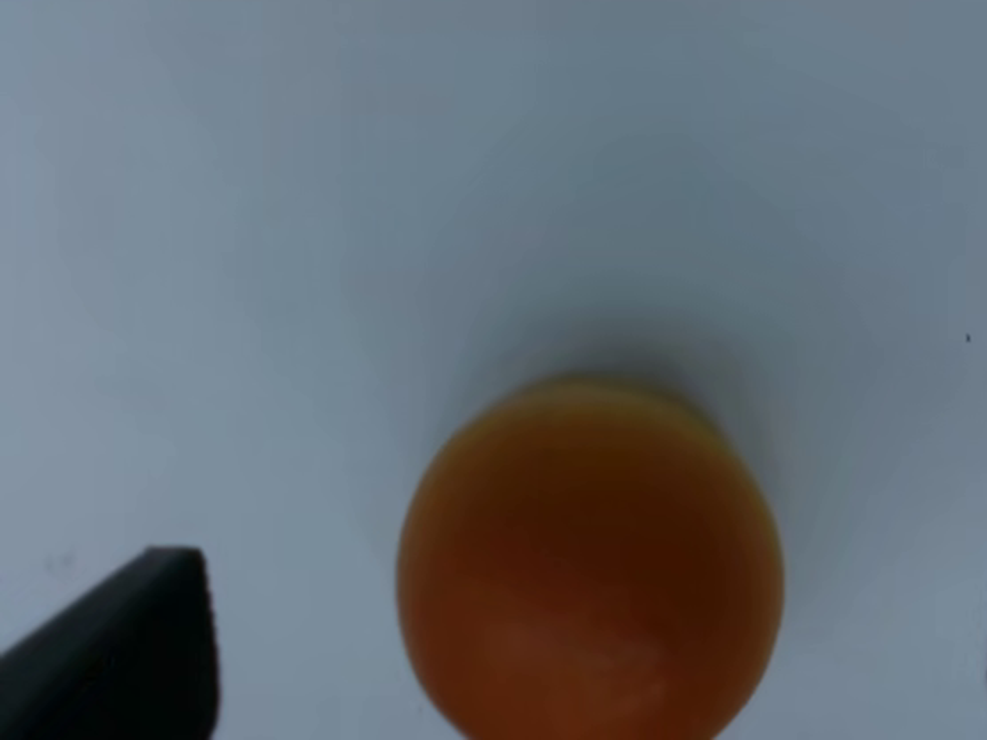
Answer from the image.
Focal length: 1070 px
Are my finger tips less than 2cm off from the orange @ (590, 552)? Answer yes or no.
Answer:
No.
